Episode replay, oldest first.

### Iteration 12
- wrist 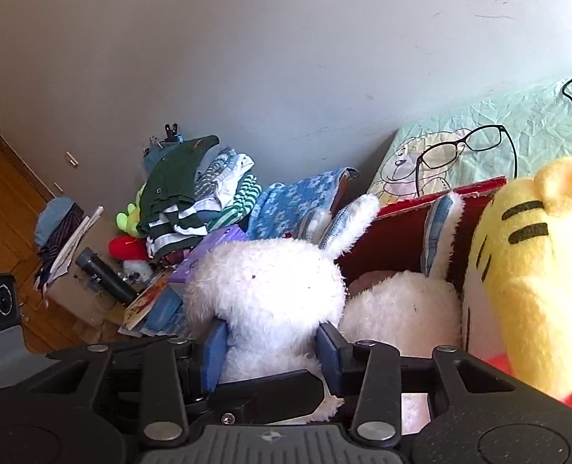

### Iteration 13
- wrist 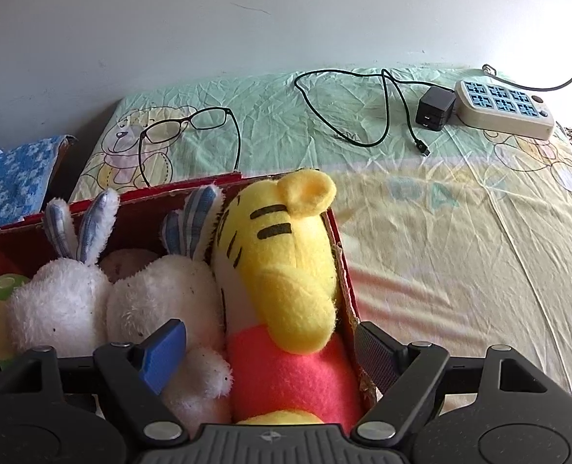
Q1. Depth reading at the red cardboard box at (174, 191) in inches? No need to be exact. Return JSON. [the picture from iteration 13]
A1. {"estimate_in": 10}

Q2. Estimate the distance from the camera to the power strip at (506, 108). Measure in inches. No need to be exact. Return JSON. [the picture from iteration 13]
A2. {"estimate_in": 18}

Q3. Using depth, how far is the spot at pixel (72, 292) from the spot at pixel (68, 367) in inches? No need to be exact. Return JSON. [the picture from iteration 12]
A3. {"estimate_in": 47}

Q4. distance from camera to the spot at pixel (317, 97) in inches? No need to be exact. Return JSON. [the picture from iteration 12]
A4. {"estimate_in": 27}

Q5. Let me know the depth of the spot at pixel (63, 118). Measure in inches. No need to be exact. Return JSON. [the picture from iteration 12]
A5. {"estimate_in": 50}

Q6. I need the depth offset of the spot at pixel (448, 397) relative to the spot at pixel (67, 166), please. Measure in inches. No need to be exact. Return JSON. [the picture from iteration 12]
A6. {"estimate_in": -62}

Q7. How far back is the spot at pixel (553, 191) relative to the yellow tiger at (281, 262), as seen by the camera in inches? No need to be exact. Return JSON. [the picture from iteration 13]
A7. {"estimate_in": 9}

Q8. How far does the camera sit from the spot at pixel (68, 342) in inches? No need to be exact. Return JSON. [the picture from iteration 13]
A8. {"estimate_in": 6}

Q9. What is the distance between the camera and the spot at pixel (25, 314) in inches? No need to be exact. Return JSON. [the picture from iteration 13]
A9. {"estimate_in": 6}

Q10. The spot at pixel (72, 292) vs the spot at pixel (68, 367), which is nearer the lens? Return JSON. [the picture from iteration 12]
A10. {"estimate": "spot at pixel (68, 367)"}

